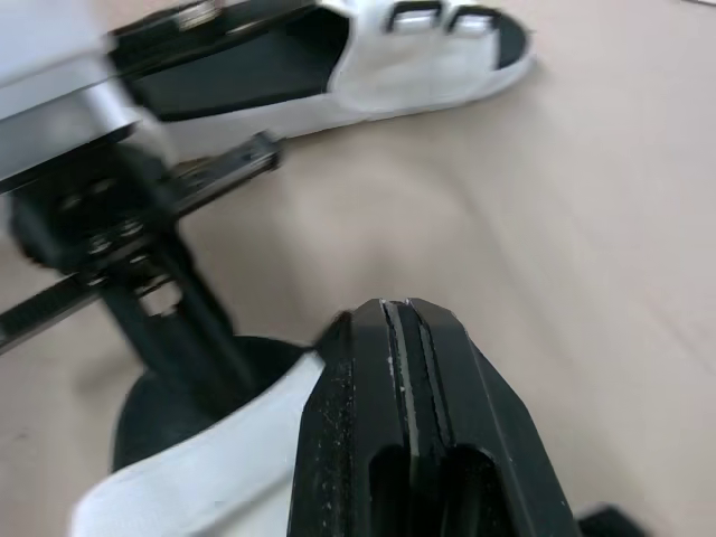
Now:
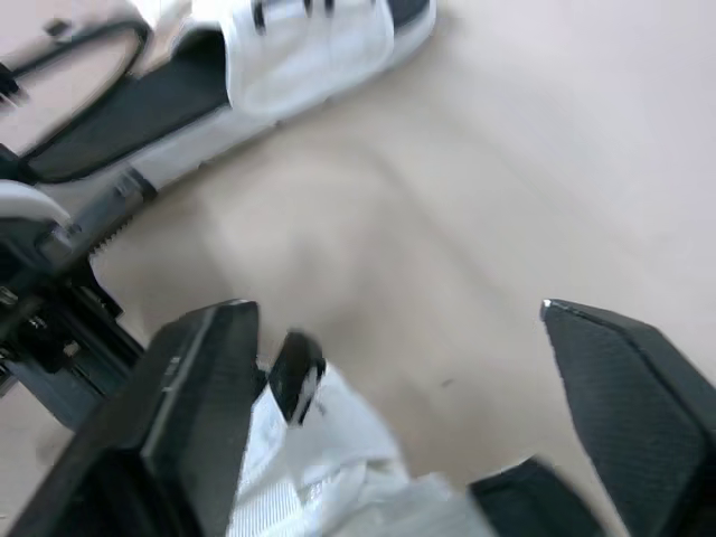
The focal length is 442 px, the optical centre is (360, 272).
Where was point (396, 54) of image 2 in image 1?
[487, 87]
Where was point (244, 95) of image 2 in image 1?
[348, 85]
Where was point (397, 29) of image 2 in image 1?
[497, 66]
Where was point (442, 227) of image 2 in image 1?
[510, 261]
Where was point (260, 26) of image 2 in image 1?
[387, 26]
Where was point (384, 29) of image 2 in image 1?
[484, 61]
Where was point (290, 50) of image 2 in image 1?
[405, 57]
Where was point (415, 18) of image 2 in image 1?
[513, 62]
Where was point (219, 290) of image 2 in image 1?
[287, 267]
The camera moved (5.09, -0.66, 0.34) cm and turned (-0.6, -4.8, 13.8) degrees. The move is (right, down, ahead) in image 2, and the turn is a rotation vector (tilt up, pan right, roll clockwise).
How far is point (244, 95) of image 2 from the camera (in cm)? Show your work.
Match in image 1: (348, 85)
Lens distortion: small
Without the rotation = (348, 85) rotated by (0.6, 4.8, -13.8) degrees = (340, 84)
Parallax in x = 340 - 244 = 96 px
Pixels from centre = 340 - 360 = -20 px
Depth = (focal length · move right - pixels from centre · move ahead) / parallax = (442 · 5.09 - (-20) · 0.34) / 96 = (2249.78 - (-6.8)) / 96 = 2256.58 / 96 = 23.5 cm
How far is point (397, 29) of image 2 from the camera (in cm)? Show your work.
Match in image 1: (497, 66)
Lens distortion: small
Without the rotation = (497, 66) rotated by (0.6, 4.8, -13.8) degrees = (483, 23)
Parallax in x = 483 - 397 = 86 px
Pixels from centre = 483 - 360 = 123 px
Depth = (focal length · move right - pixels from centre · move ahead) / parallax = (442 · 5.09 - 123 · 0.34) / 86 = (2249.78 - 41.82) / 86 = 2207.96 / 86 = 25.7 cm
